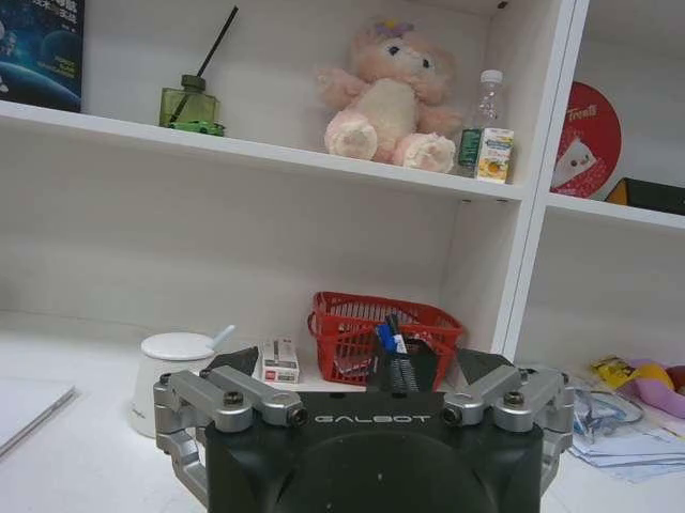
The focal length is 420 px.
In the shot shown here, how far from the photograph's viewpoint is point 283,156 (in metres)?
0.518

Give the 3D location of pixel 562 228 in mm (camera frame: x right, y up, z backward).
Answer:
(456, 65, -844)

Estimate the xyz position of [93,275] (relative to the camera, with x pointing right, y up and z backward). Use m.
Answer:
(-0.453, -0.028, -0.774)

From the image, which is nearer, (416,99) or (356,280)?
(416,99)

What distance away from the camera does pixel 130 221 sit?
30.16 inches

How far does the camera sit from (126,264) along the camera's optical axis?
776 millimetres

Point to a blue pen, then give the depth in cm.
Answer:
(387,339), 56.6 cm

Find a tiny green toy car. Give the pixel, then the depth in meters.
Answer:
(194, 126), 0.520 meters

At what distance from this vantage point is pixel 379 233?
812 mm

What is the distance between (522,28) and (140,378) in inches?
28.77

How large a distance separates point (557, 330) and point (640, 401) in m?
0.191

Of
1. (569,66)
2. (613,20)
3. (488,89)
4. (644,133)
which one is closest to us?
(569,66)

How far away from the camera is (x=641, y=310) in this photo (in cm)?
88.9

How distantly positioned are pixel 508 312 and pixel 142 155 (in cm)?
67.3

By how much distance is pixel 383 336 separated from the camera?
568mm

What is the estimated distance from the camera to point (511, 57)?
0.674 meters

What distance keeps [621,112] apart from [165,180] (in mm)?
890

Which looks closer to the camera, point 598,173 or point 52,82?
point 52,82

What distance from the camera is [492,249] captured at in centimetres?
64.8
